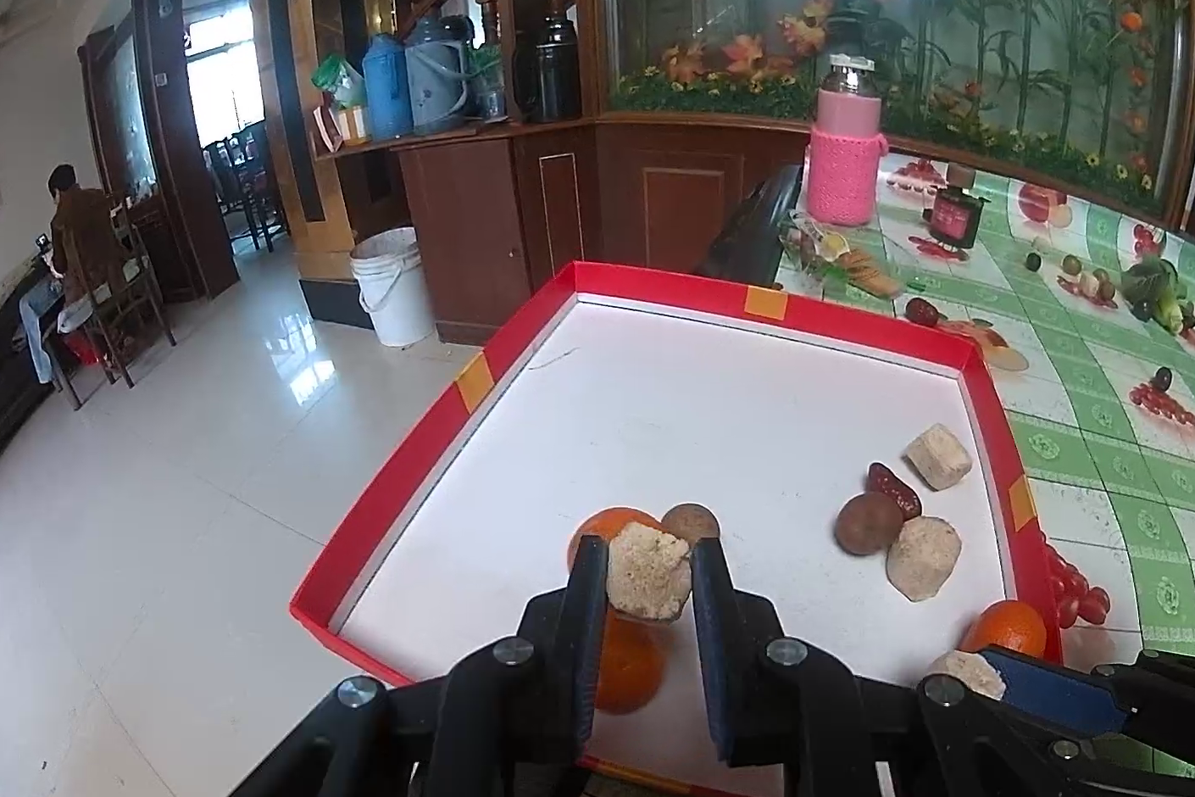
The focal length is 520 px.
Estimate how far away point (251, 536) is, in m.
1.074
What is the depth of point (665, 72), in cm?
121.3
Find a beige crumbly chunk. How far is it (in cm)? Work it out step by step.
Location: (647, 563)
Edge pixels: (646, 618), (652, 528)
Apparent size = √((652 - 646)² + (618 - 528)²) = 90 px
Actual size ≈ 2.1 cm
Distance from the camera = focal length · actual size / apparent size = 520 · 2.1 / 90 = 12.1 cm
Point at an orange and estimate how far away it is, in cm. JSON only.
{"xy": [1010, 625], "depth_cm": 13.7}
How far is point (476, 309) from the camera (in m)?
1.626
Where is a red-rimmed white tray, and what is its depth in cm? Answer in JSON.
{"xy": [653, 391], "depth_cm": 26.5}
